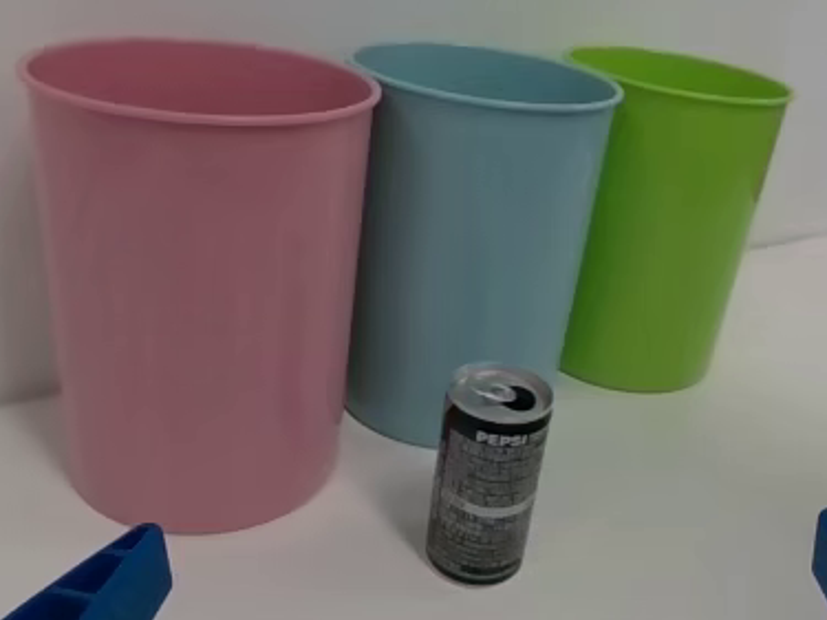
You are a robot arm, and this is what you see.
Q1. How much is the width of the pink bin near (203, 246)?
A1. ~5.6 inches

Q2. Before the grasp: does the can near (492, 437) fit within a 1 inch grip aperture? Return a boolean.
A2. False

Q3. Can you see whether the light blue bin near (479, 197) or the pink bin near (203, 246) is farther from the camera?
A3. The light blue bin

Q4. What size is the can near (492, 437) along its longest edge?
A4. ~4.3 inches

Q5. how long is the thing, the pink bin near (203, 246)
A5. ~10.4 inches

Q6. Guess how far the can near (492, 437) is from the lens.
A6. ~15.8 inches

